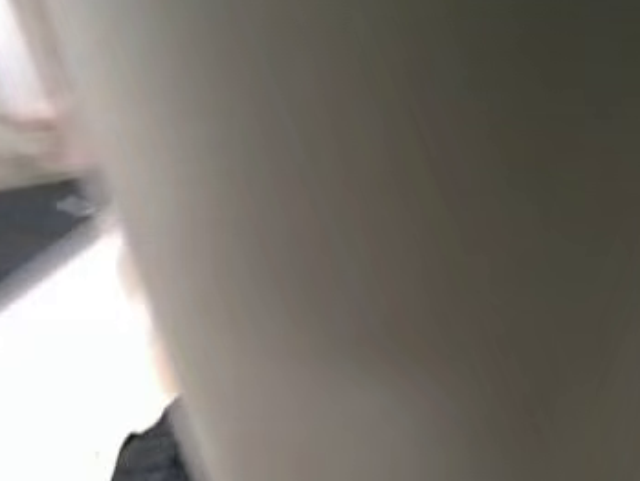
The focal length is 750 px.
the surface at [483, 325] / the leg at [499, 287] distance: 3 millimetres
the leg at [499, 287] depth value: 43 millimetres
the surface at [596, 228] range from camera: 40 millimetres
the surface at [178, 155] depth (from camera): 44 millimetres
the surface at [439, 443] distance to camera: 48 millimetres
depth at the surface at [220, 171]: 44 millimetres
